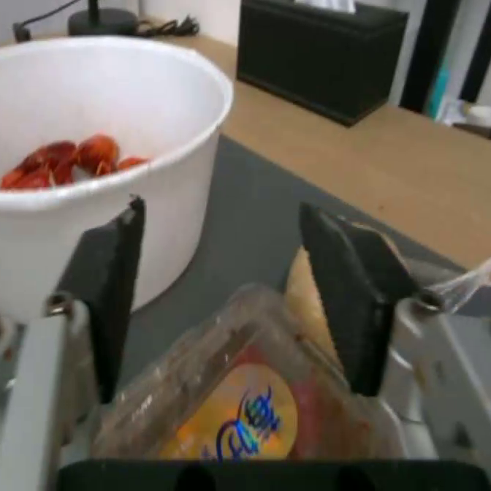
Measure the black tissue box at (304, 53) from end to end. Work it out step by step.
Actual span ~ 23.8 cm
Endpoints: (239, 40), (393, 72)
Span in pixels = sqrt((393 - 239)**2 + (72 - 40)**2) = 157 px
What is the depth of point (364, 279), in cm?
8.8
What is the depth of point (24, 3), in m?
0.978
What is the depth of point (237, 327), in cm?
21.4
